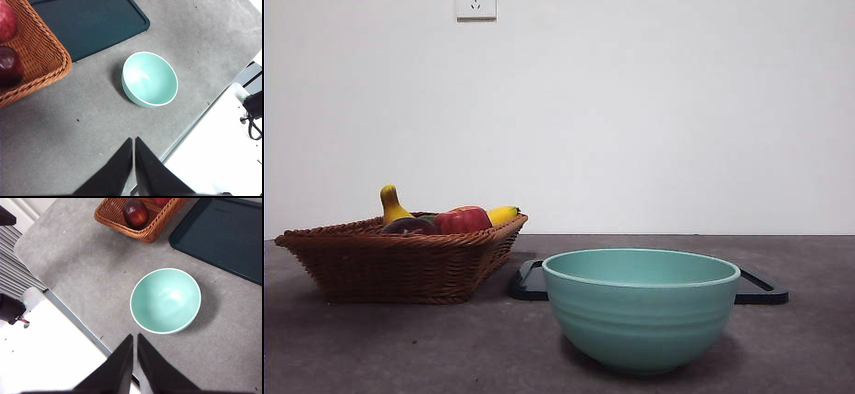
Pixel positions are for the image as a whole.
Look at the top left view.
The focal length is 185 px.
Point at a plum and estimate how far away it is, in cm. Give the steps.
Location: (10, 66)
Opposite edges: (12, 48), (12, 86)
Span in the image = 86 - 48 = 38 px
Real span: about 5.9 cm
Depth = focal length * real span / span in the image = 185 * 5.9 / 38 = 28.7 cm
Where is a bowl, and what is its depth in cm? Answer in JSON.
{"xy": [149, 79], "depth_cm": 43.2}
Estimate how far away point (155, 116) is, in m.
0.402
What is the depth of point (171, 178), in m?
0.075
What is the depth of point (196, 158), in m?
0.395
